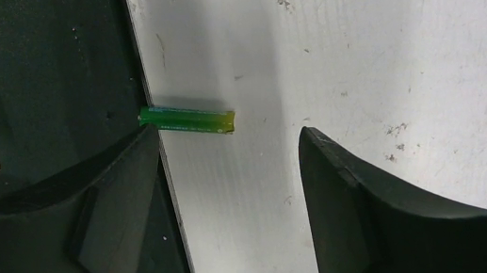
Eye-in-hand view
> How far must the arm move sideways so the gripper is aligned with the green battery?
Left: 2.8 centimeters.
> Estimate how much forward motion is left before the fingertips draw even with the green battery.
1.8 centimeters.
